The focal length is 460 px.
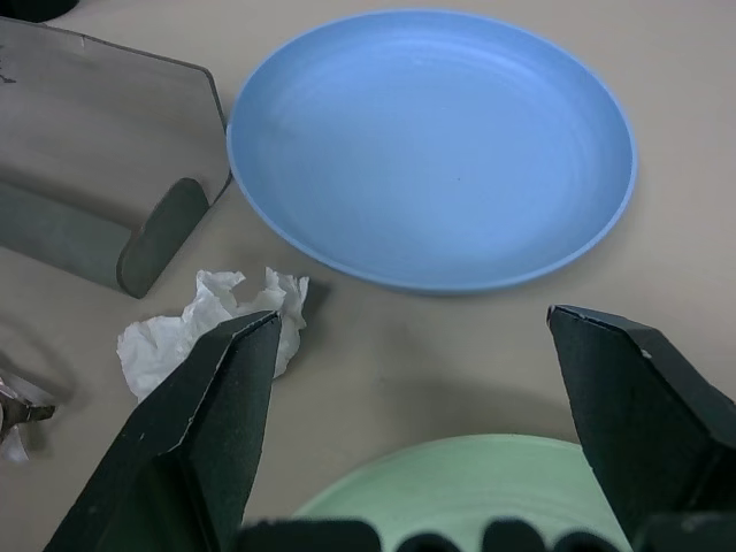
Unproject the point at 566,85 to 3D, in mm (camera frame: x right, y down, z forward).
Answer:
(109, -101, 237)

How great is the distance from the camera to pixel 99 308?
182 mm

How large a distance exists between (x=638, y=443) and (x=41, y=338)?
19.9 centimetres

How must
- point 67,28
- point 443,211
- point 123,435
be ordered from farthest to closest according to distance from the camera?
point 67,28, point 443,211, point 123,435

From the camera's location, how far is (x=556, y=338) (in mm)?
100

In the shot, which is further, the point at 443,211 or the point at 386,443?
the point at 443,211

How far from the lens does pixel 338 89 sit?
245 millimetres

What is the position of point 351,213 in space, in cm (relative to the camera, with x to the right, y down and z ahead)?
(-0.5, -2.8, 20.5)

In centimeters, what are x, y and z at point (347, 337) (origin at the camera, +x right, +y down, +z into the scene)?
(-0.6, 2.4, 17.6)

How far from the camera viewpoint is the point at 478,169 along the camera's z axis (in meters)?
0.22

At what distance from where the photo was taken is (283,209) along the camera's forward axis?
0.20m

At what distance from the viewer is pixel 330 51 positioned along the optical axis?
24.7 centimetres

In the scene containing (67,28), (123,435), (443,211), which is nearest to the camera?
(123,435)

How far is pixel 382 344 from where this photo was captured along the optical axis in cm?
17.4

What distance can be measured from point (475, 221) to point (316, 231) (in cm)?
7.1

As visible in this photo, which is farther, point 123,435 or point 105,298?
point 105,298

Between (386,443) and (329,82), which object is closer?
(386,443)

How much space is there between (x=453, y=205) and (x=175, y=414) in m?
0.17

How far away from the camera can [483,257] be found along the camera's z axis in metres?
0.19

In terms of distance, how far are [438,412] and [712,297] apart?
126mm

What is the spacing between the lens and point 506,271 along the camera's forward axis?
185 mm

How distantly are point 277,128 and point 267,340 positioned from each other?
160 mm

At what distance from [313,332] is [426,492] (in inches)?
2.79
